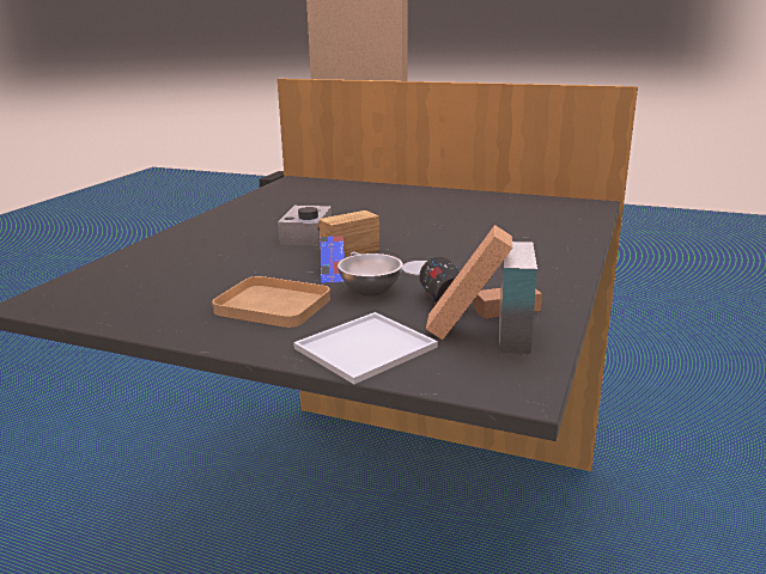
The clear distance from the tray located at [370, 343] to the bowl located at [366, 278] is 7.2 centimetres.
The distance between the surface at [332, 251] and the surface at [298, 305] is 20.1 centimetres.
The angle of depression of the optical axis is 22°.
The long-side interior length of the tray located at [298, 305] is 18.1 centimetres.
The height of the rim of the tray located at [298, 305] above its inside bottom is 2.0 centimetres.
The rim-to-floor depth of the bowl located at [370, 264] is 5.5 centimetres.
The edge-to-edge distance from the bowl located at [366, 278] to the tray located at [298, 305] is 3.1 centimetres.
